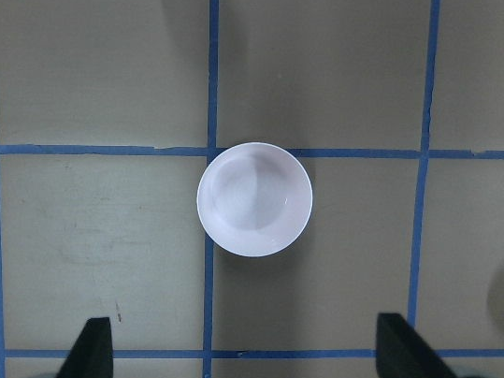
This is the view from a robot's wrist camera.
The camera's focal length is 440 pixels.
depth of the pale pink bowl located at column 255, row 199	487 mm
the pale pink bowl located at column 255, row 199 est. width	121 mm
